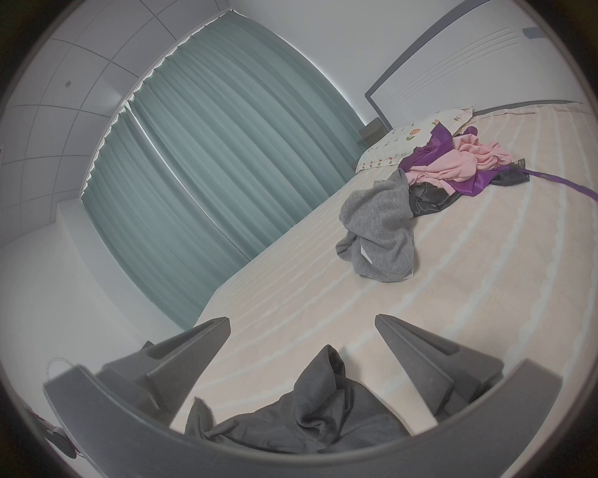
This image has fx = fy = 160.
> Which is closer: pixel (416,323), pixel (286,195)?
(A) pixel (416,323)
(B) pixel (286,195)
(A) pixel (416,323)
> Would you say pixel (414,222) lies more than 0.17 metres from where the camera is?
(A) Yes
(B) No
(A) Yes
> If I'm looking through this camera, how far away is pixel (325,158)?
(A) 1.4 metres
(B) 2.8 metres
(C) 0.7 metres
(A) 1.4 metres
> the camera and pixel (269,212) more than 0.84 metres apart?
(A) Yes
(B) No
(A) Yes
> Determine whether pixel (289,344) or pixel (244,196) is closer to the camera.
(A) pixel (289,344)
(B) pixel (244,196)
(A) pixel (289,344)
